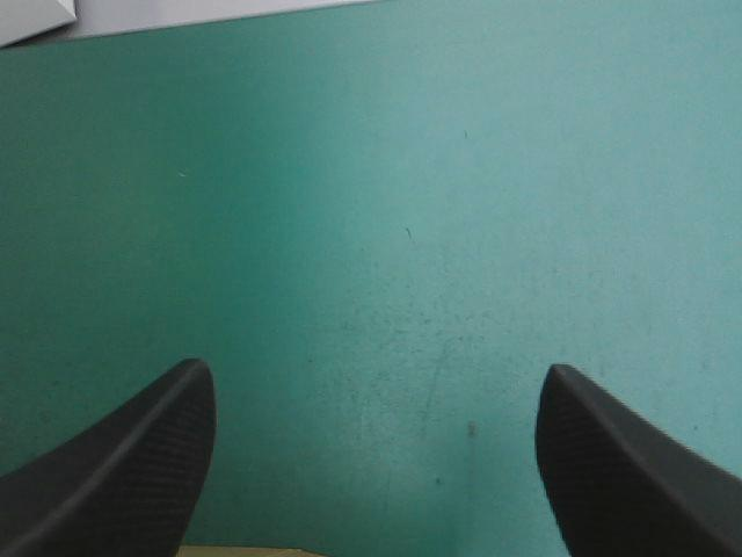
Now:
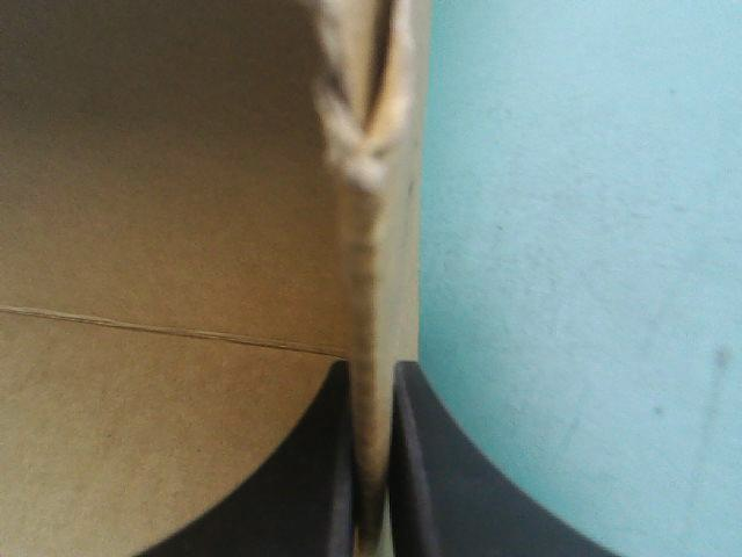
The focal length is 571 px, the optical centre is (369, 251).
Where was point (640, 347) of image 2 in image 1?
[418, 434]
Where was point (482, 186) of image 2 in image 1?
[292, 329]
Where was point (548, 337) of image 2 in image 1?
[357, 441]
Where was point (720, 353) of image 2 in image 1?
[470, 426]
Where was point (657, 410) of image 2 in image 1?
[436, 479]
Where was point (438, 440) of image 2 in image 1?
on the gripper
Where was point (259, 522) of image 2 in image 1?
on the gripper
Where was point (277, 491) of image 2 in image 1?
on the gripper
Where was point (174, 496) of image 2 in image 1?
out of view
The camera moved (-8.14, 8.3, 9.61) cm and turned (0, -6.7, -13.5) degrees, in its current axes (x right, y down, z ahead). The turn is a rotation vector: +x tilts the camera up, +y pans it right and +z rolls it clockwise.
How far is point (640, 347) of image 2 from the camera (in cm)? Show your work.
In image 1: (418, 434)
Lens distortion: small
With the camera's turn undone = (418, 434) rotated by (0, 6.7, 13.5) degrees = (441, 451)
Parallax in x = 441 - 640 = -199 px
Pixels from centre = 441 - 369 = 72 px
Depth = (focal length × move right - pixels from centre × move ahead) / parallax = (571 × (-8.14) - 72 × 9.61) / (-199) = (-4647.94 - 691.92) / (-199) = -5339.86 / (-199) = 26.8 cm
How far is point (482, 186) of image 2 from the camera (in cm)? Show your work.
In image 1: (292, 329)
Lens distortion: small
With the camera's turn undone = (292, 329) rotated by (0, 6.7, 13.5) degrees = (343, 316)
Parallax in x = 343 - 482 = -139 px
Pixels from centre = 343 - 369 = -26 px
Depth = (focal length × move right - pixels from centre × move ahead) / parallax = (571 × (-8.14) - (-26) × 9.61) / (-139) = (-4647.94 - (-249.86)) / (-139) = -4398.08 / (-139) = 31.6 cm
